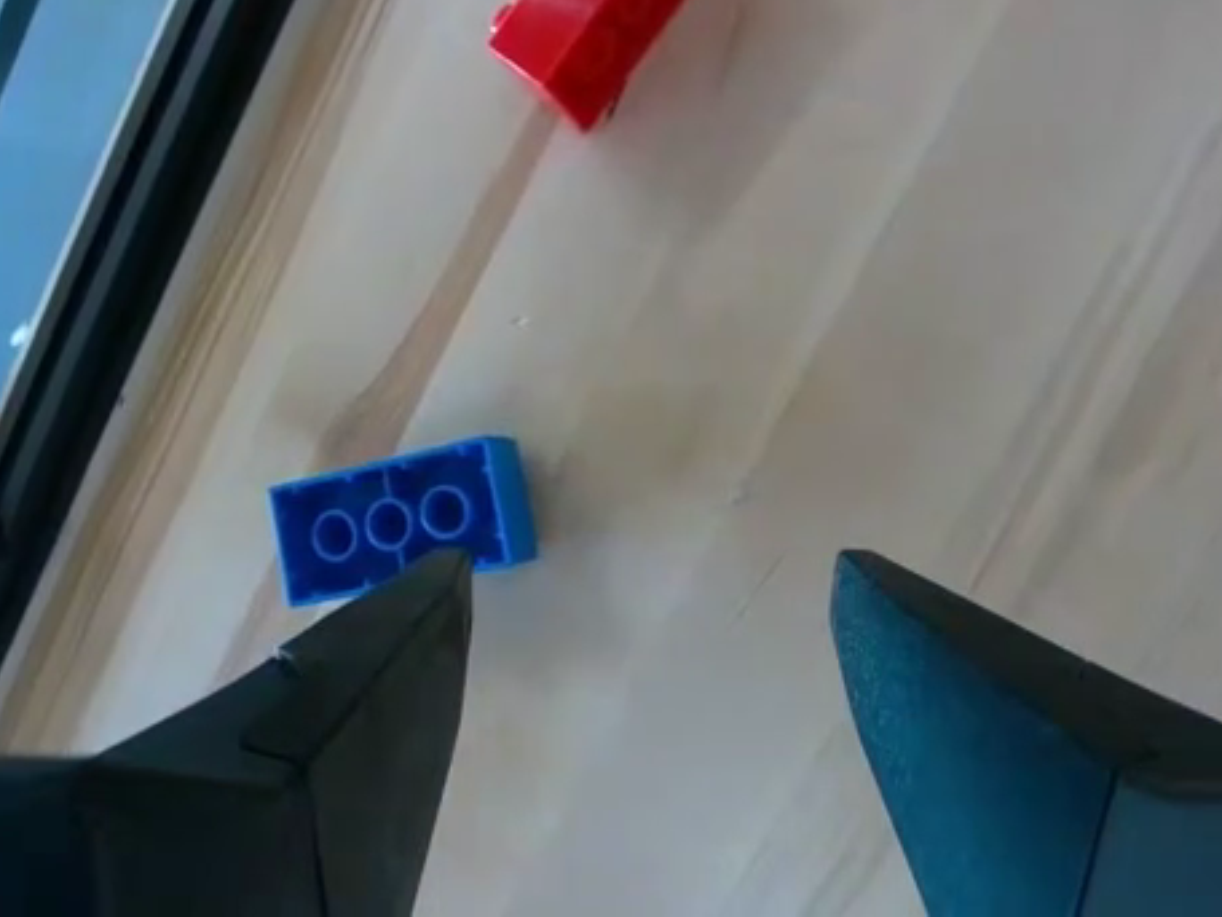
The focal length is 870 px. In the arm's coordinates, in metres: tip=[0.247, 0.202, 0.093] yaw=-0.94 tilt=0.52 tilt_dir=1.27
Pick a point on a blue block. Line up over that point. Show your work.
Blue block: at (403, 521)
Going straight down, the gripper lands at: (774, 547)
Error right in the image: about -0.091 m
Error up in the image: about 0.006 m
Image right, in the arm's axes = (cos(yaw), sin(yaw)) = (cos(-0.94), sin(-0.94)) = (0.590, -0.808)
Image up, in the arm's axes = (-sin(yaw), cos(yaw)) = (0.808, 0.590)
Move = error right * image right + error up * image up = -0.091 * (0.590, -0.808) + 0.006 * (0.808, 0.590) = (-0.049, 0.077) m
New position = tip + move = (0.247, 0.202) + (-0.049, 0.077) = (0.198, 0.279) m
Length of the move = sqrt((-0.049)^2 + 0.077^2) = 0.091 m
Lined up to begin with (within 0.02 m)? 0.091 >= 0.02, so no
